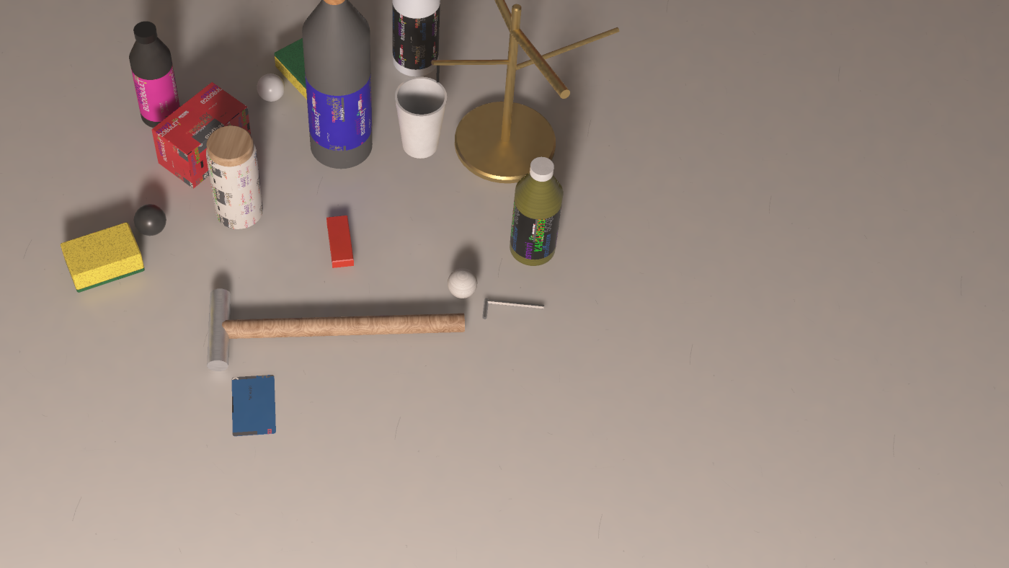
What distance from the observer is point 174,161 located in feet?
7.109

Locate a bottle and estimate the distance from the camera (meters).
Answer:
(153, 75), 2.150 meters

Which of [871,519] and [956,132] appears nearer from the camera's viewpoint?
[871,519]

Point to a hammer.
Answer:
(311, 326)

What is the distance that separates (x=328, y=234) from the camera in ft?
7.045

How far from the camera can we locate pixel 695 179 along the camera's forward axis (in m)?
2.243

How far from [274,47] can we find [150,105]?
23.0 cm

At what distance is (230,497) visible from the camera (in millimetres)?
1923

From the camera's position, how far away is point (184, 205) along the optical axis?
216.8cm

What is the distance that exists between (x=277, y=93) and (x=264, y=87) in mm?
20

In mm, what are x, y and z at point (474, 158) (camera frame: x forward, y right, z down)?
(2225, -42, -177)

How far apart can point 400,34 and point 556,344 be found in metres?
0.523

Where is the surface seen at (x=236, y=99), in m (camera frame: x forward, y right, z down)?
(2.182, -0.371, -0.255)

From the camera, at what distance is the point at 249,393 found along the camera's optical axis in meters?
2.006

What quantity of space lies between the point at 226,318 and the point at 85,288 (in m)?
0.199

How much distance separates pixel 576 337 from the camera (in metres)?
2.081

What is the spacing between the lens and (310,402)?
2.004 meters

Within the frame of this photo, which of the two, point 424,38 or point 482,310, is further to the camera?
point 424,38
